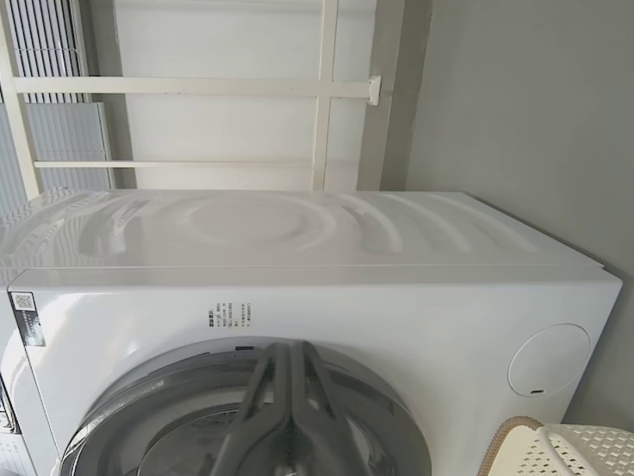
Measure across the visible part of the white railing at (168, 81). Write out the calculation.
True size ≈ 73.9 cm
Edges: (1, 87), (332, 77)
Size in the image = √((332 − 1)² + (87 − 77)²) = 331 px
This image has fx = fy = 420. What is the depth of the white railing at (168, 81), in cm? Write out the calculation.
Distance = focal length × true size ÷ size in the image = 420 × 73.9 ÷ 331 = 93.8 cm
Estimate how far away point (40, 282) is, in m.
0.414
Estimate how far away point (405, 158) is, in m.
1.053
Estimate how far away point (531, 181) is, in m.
0.640
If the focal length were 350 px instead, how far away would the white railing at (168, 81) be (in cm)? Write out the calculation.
Distance = focal length × true size ÷ size in the image = 350 × 73.9 ÷ 331 = 78.1 cm
